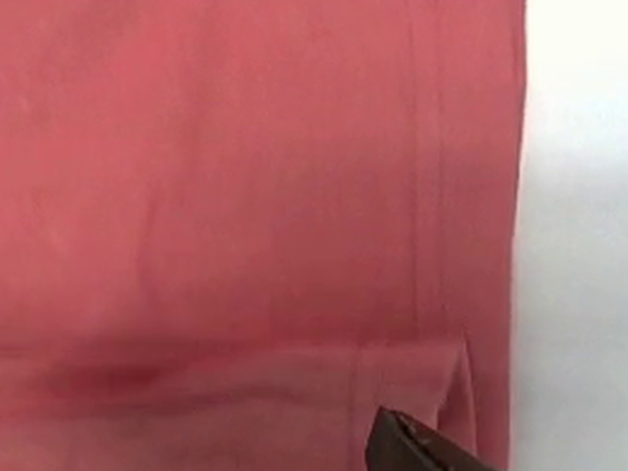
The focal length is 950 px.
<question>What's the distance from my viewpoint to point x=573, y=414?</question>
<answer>About 233 mm.</answer>
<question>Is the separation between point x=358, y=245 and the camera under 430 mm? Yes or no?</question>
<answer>Yes.</answer>
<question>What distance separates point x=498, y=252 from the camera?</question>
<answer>About 225 mm.</answer>
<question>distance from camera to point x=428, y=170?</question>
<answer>About 222 mm.</answer>
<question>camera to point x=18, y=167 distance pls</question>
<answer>About 224 mm.</answer>
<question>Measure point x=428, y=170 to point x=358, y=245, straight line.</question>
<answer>About 23 mm.</answer>
